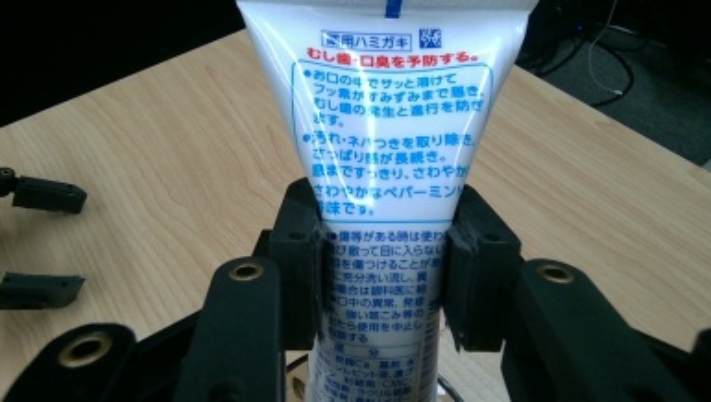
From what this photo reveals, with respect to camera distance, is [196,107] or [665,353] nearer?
[665,353]

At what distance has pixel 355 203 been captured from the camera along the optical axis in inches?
3.36

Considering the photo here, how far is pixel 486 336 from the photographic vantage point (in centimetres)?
8.0

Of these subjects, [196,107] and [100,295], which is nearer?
[100,295]

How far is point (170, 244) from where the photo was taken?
27.2 cm

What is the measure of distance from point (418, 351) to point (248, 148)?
26.7cm

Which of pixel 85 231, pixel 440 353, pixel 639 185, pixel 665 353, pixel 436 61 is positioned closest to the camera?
pixel 665 353

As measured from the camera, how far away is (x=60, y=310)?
24.4cm

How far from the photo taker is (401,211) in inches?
3.35

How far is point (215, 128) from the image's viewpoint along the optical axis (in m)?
0.34

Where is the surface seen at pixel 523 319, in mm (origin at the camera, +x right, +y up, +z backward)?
(29, -20, -70)

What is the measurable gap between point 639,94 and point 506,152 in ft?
4.59

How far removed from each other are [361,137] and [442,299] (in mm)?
41

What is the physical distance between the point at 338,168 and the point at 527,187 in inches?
9.92

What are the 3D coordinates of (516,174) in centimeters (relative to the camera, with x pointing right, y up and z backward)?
(12.2, 2.0, -30.8)

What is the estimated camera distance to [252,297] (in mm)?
64

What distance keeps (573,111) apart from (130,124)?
385 millimetres

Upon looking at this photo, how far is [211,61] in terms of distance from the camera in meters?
0.39

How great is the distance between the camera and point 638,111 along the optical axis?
1.34 m

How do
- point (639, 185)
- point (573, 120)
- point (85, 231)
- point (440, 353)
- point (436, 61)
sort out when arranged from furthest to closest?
point (573, 120), point (639, 185), point (85, 231), point (440, 353), point (436, 61)

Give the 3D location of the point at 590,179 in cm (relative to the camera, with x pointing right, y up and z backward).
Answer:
(17.7, 1.6, -30.5)

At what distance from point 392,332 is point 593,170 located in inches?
11.34

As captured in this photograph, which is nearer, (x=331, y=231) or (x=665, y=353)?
(x=665, y=353)
